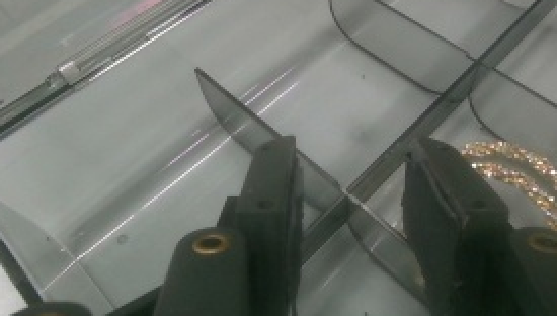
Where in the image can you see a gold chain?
[529, 179]

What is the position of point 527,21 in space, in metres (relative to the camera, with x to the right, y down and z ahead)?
(0.083, -0.045, 0.139)

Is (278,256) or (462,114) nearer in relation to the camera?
(278,256)

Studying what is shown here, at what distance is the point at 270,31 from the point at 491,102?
0.085m

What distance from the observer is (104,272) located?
128 millimetres

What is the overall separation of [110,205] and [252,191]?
7.7 cm

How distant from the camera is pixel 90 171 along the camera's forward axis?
0.477 ft

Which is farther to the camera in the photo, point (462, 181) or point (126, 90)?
point (126, 90)

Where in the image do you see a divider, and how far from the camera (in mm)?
[325, 181], 111 mm

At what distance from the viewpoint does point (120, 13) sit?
0.184 metres

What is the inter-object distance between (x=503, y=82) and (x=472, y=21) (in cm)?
5.7

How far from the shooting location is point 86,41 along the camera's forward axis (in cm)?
17.7

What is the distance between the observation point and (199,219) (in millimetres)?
133

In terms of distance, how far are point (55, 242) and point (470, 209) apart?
11.9 centimetres

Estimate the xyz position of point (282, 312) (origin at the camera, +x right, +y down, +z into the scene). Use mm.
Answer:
(1, 26, 73)

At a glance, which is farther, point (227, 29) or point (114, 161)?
point (227, 29)

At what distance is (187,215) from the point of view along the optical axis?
13.5 centimetres

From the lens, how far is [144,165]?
0.145 metres

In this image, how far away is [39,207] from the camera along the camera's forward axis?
141 mm
